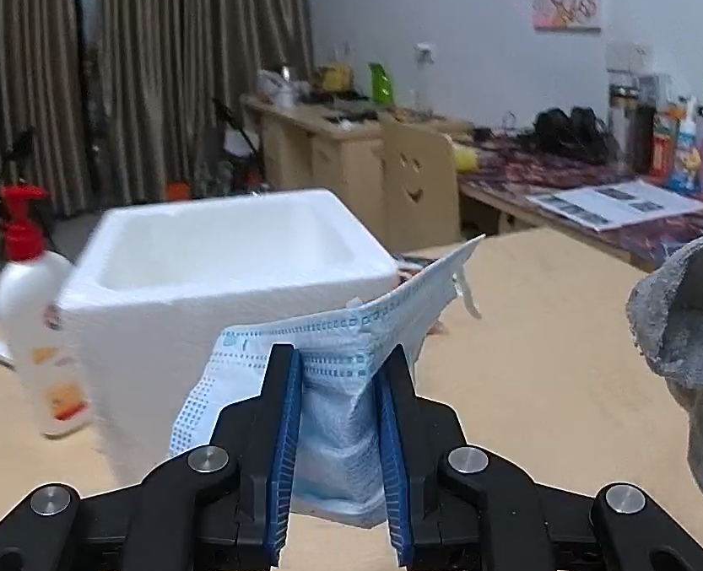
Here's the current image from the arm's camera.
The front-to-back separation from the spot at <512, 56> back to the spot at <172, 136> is 177cm.
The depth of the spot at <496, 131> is 153cm.
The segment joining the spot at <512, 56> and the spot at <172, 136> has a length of 254cm.
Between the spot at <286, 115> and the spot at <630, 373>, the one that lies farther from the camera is the spot at <286, 115>.
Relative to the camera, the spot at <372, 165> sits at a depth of 179cm.
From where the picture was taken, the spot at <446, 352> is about 48cm away.
